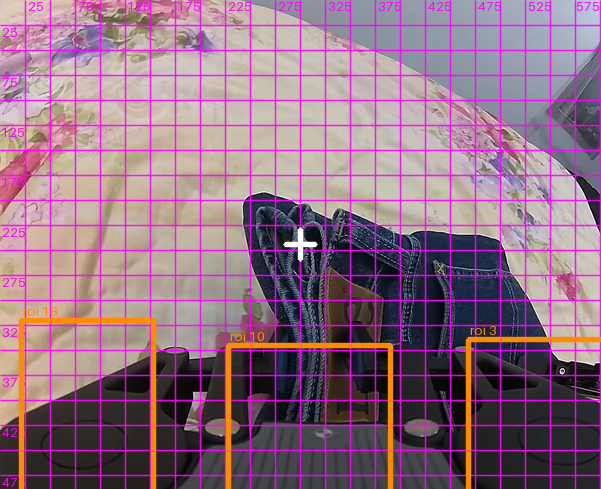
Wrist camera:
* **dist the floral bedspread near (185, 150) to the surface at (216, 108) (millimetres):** 85
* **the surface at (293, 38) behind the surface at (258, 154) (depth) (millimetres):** 218
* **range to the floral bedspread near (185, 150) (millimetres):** 297
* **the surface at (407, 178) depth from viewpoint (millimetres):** 428
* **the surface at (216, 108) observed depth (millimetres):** 352
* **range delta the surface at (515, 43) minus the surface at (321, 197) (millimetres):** 1064
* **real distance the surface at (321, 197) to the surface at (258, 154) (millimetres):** 78
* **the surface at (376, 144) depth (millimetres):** 443
